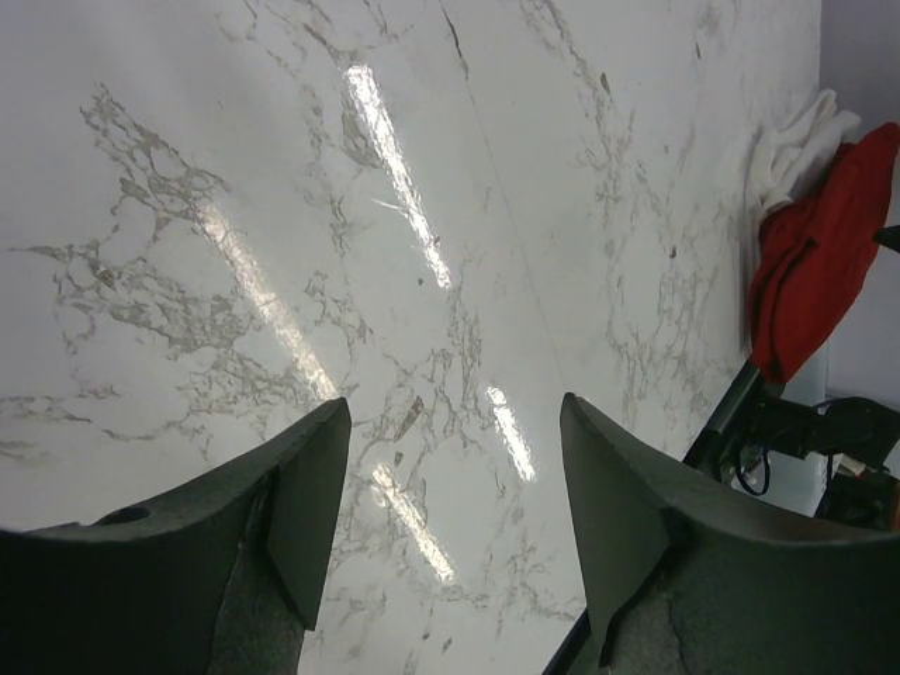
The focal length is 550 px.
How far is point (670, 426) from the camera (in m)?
0.521
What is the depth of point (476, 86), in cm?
27.2
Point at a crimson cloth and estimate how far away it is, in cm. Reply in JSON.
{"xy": [817, 245], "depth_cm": 52.9}
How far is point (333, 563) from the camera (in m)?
0.273
